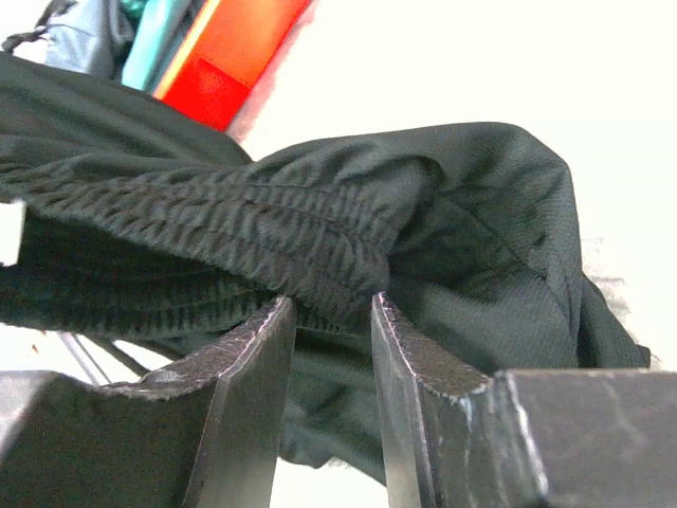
> How much distance separates the camera from the spot at (x=268, y=424) (mm)? Number only.
106
> Would you say the spot at (x=171, y=32) or the spot at (x=453, y=188) is farther from the camera?
spot at (x=171, y=32)
> What's the camera's distance to the spot at (x=224, y=289) (mm)? Number only.
171
> When you look at this photo, can you tell me which of the two, the spot at (x=223, y=93) or the spot at (x=644, y=169), is positioned farther away from the camera that took it?
spot at (x=223, y=93)
> Measure the straight-line distance from the spot at (x=224, y=289) to the spot at (x=171, y=32). Give it in mm. Number only.
286
> Need depth of the spot at (x=477, y=233) from the camera. Give it in mm. Number only.
176
